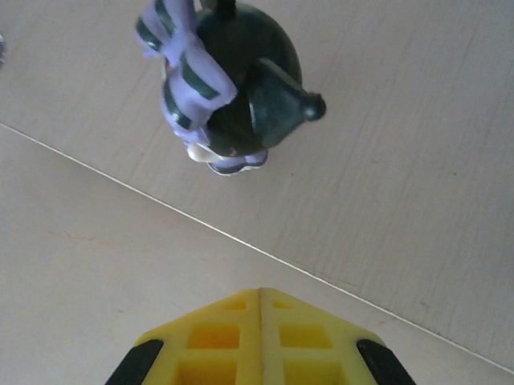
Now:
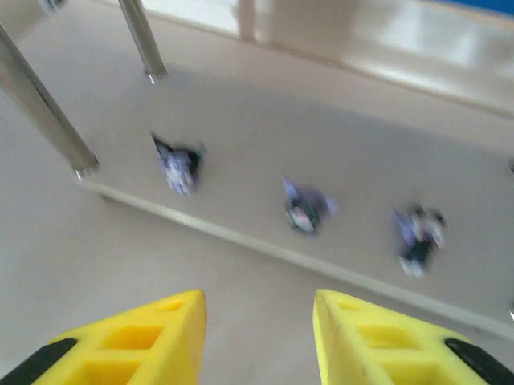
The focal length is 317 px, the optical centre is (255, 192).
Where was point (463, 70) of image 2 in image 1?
out of view
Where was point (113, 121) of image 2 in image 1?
out of view
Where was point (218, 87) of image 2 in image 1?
out of view
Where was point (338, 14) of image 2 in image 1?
out of view
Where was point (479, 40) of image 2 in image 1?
out of view
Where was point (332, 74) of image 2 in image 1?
out of view
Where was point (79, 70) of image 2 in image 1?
out of view
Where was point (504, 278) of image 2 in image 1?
out of view
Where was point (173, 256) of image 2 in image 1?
[201, 287]
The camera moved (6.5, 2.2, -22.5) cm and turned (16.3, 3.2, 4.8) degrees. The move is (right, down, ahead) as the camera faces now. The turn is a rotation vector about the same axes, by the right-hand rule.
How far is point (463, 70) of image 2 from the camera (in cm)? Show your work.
Same point in image 1: out of view, so can't triangulate
Estimated depth ≈ 45.6 cm
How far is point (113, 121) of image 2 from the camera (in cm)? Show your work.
Same point in image 1: out of view, so can't triangulate
Estimated depth ≈ 38.1 cm
